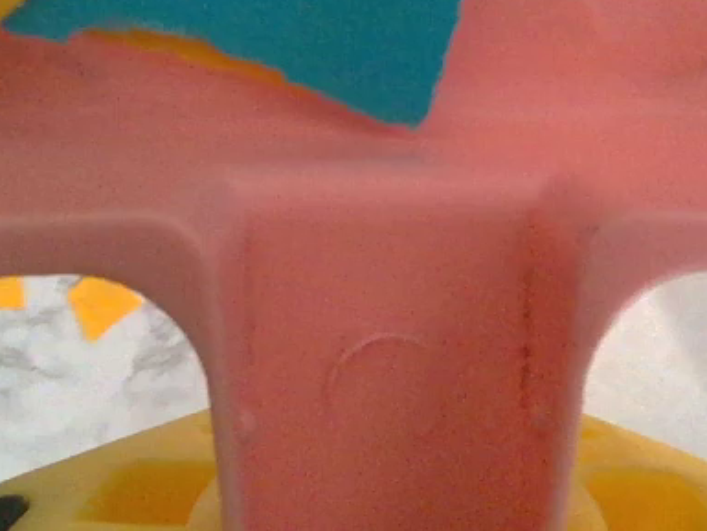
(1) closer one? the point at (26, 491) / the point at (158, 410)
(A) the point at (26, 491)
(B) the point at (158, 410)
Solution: A
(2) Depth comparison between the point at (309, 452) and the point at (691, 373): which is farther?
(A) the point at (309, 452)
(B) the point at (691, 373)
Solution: B
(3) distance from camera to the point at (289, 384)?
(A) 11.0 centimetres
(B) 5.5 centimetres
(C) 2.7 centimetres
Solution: B
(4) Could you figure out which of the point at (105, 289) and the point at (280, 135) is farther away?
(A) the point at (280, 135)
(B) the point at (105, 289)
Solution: B
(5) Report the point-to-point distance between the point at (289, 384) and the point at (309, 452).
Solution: 0.6 centimetres
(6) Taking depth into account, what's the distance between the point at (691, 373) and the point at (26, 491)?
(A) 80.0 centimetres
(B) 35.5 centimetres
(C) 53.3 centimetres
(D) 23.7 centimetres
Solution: A
